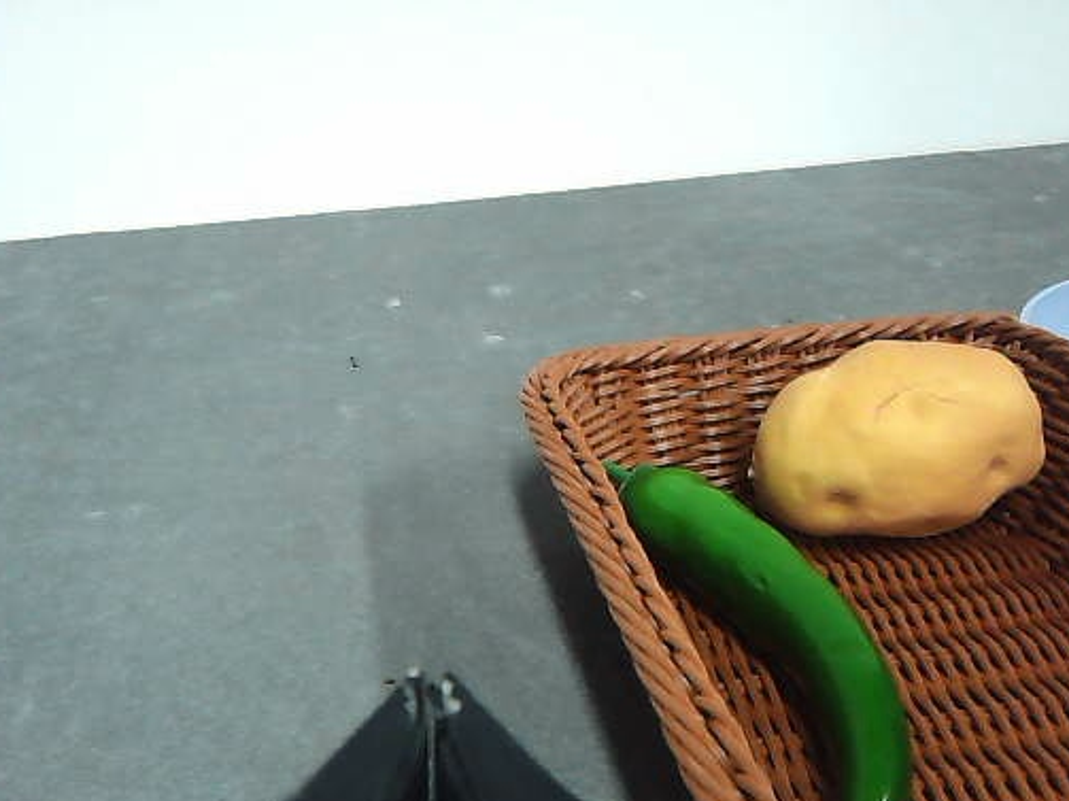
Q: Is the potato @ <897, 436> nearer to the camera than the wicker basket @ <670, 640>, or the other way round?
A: Of the two, the wicker basket @ <670, 640> and the potato @ <897, 436>, the one nearest the camera is the wicker basket.
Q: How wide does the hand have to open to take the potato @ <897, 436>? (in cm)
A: In reality, the potato @ <897, 436> is 8.7 centimetres wide.
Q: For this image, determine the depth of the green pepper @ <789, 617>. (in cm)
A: The depth of the green pepper @ <789, 617> is 26.2 centimetres.
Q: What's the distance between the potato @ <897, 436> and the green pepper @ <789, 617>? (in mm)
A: The direct distance between the potato @ <897, 436> and the green pepper @ <789, 617> works out to 73 millimetres.
